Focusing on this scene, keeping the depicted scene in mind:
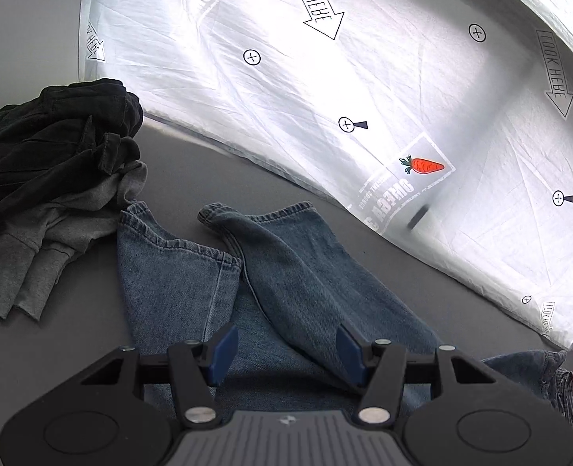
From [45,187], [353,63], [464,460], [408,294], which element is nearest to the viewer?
[464,460]

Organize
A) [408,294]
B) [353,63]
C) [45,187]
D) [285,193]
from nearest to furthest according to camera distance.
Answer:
[45,187] → [353,63] → [408,294] → [285,193]

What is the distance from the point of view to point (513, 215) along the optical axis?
41.9 centimetres

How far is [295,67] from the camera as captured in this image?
416 mm

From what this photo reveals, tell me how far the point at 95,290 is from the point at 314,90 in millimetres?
413

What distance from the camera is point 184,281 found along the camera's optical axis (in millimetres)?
303

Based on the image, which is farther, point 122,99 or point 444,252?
point 444,252

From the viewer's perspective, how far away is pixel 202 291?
30.3 cm

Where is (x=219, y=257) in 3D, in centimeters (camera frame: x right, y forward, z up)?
(-7.9, 34.0, -2.8)

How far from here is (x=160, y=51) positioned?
17.55 inches

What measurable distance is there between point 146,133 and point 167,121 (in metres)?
0.054

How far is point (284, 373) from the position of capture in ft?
0.857

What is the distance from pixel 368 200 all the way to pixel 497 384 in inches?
18.78

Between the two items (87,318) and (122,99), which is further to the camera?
(122,99)

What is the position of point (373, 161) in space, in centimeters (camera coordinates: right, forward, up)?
(14.6, 47.4, 12.2)

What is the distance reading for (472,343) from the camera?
426 millimetres

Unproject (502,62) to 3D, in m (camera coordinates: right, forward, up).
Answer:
(0.320, 0.297, 0.266)

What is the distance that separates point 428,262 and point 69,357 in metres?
0.586

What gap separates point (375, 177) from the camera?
0.492 meters

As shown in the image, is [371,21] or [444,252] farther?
[444,252]

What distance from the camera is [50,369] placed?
0.605 ft

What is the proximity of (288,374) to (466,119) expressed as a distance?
43.3 cm

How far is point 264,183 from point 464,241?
39.8 cm
